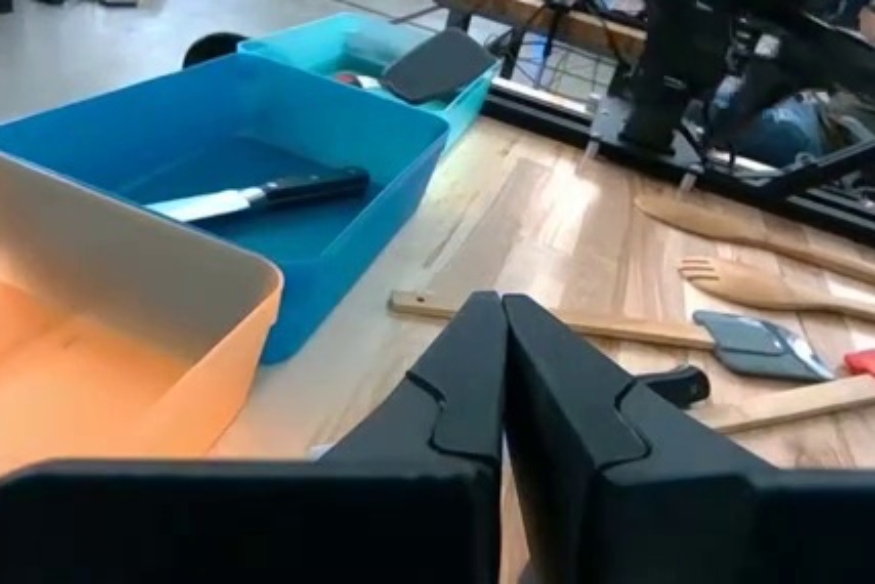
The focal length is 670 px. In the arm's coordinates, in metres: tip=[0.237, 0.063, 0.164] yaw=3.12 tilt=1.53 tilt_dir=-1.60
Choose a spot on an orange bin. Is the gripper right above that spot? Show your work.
Orange bin: at (21, 326)
Going straight down, the gripper lands: below the image
Error right in the image ≈ -0.176 m
Error up in the image ≈ 0.170 m
Image right, in the arm's axes = (cos(yaw), sin(yaw)) = (cos(3.12), sin(3.12)) = (-1.000, 0.022)
Image up, in the arm's axes = (-sin(yaw), cos(yaw)) = (-0.022, -1.000)
Move = error right · image right + error up · image up = -0.176 · (-1.000, 0.022) + 0.170 · (-0.022, -1.000) = (0.172, -0.174) m
New position = tip + move = (0.237, 0.063) + (0.172, -0.174) = (0.409, -0.111) m
Distance to move = √(0.172² + (-0.174)²) = 0.245 m
Lined up (within 0.02 m)? 0.245 ≥ 0.02, so no
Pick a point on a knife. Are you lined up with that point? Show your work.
Knife: at (308, 187)
Going straight down, the gripper lands: below the image
Error right in the image ≈ -0.079 m
Error up in the image ≈ 0.350 m
Image right, in the arm's axes = (cos(yaw), sin(yaw)) = (cos(3.12), sin(3.12)) = (-1.000, 0.022)
Image up, in the arm's axes = (-sin(yaw), cos(yaw)) = (-0.022, -1.000)
Move = error right · image right + error up · image up = -0.079 · (-1.000, 0.022) + 0.350 · (-0.022, -1.000) = (0.071, -0.352) m
New position = tip + move = (0.237, 0.063) + (0.071, -0.352) = (0.308, -0.289) m
Distance to move = √(0.071² + (-0.352)²) = 0.359 m
Lined up (within 0.02 m)? 0.359 ≥ 0.02, so no
